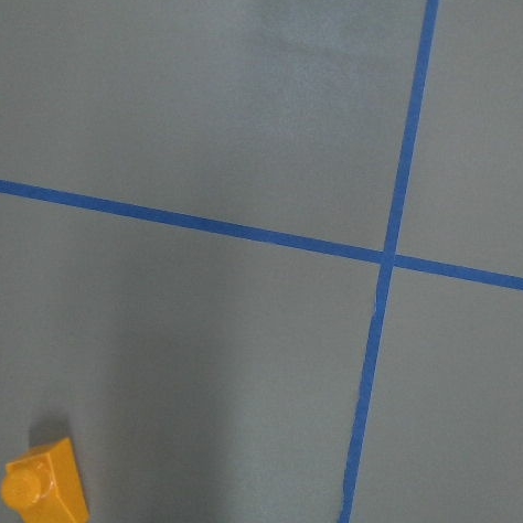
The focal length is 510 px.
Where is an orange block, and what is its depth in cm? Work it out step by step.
Position in the image: (42, 488)
Edges: (2, 497), (81, 478)
Apparent size = √((81 - 2)² + (497 - 478)²) = 81 px
True size ≈ 5.8 cm
Depth = focal length × true size / apparent size = 510 × 5.8 / 81 = 36.5 cm
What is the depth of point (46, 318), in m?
0.39
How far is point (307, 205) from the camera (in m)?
0.41
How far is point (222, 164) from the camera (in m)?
0.41
